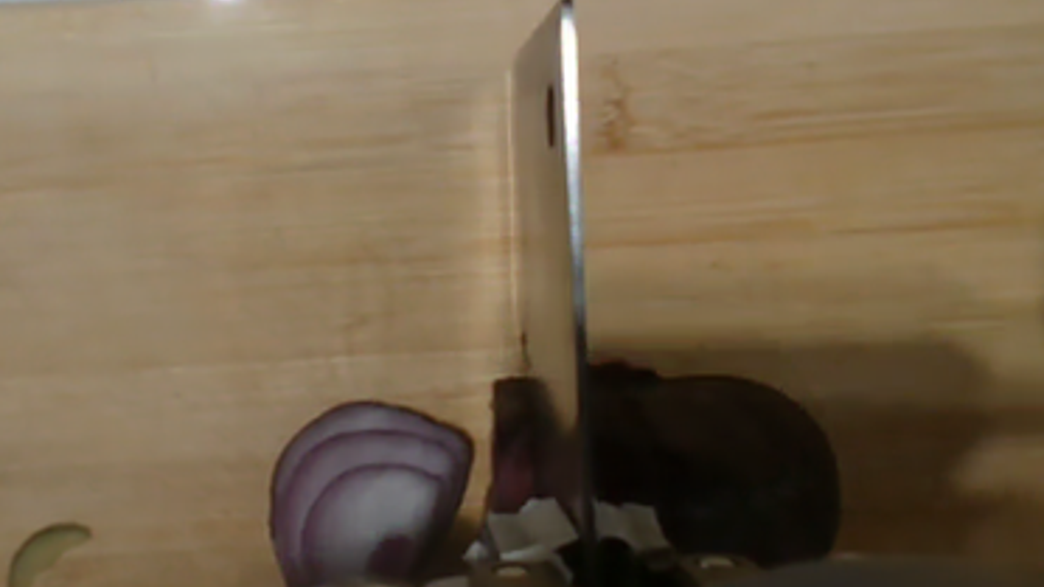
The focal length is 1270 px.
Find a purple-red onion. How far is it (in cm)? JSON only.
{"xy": [371, 470], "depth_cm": 25.7}
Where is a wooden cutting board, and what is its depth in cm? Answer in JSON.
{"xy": [71, 234], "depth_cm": 26.9}
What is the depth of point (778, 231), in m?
0.27
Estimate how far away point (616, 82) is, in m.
0.27
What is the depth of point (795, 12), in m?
0.26
